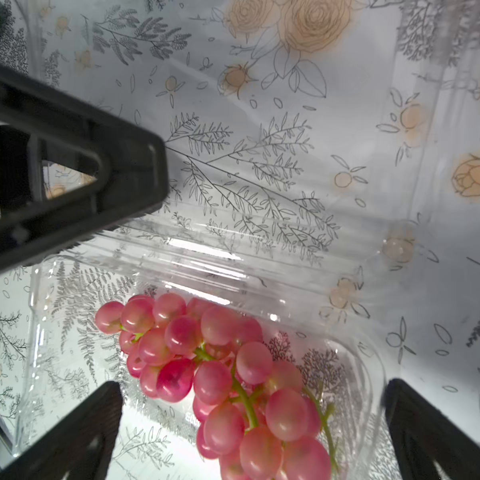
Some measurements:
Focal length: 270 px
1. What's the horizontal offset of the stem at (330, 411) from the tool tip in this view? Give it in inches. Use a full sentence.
The lateral shift required before the jaws line up with the stem at (330, 411) is 1.7in right.
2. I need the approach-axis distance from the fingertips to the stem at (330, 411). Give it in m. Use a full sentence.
Along the gripper's pointing direction, the stem at (330, 411) lies ahead of the fingertips by 0.029m.
